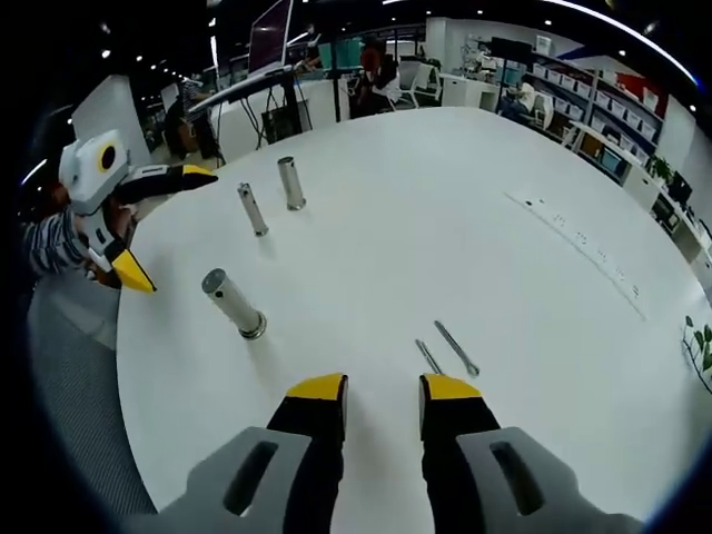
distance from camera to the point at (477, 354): 15.6 cm
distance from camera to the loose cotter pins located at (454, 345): 16.2 cm
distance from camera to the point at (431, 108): 62.9 cm
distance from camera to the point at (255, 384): 14.6 cm
